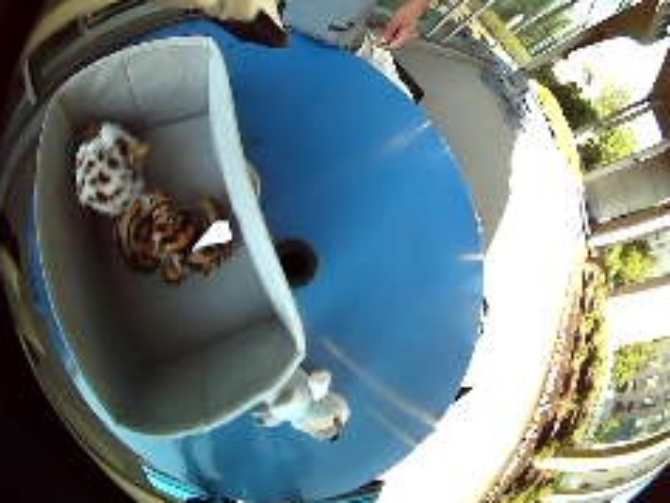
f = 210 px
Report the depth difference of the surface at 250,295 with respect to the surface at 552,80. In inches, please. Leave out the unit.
-108.2

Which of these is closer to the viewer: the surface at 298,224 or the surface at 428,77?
surface at 298,224

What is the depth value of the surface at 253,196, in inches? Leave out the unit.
6.3

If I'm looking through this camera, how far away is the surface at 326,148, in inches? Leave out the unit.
14.1

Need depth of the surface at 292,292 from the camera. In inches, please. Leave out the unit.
13.0

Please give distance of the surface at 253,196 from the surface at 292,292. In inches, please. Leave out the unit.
7.8

